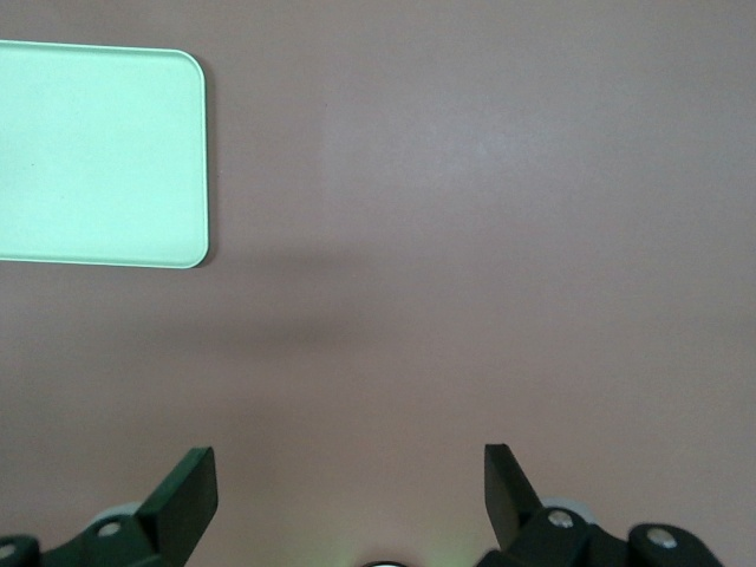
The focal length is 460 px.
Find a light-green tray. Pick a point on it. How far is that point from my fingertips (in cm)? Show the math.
Where the fingertips would meet: at (350, 451), depth ≈ 16.4 cm
Light-green tray: at (103, 147), depth ≈ 57.1 cm
Ahead = object depth − fingertip depth = 57.1 − 16.4 = 40.7 cm
Right of the fingertips ≈ -33.9 cm
Down from the fingertips ≈ -23.4 cm
Distance = √(ahead² + right² + down²) = √(40.7² + (-33.9)² + (-23.4)²) = 57.9 cm
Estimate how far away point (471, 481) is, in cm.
66.4
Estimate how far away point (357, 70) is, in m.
0.553
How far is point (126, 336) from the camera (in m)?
0.627
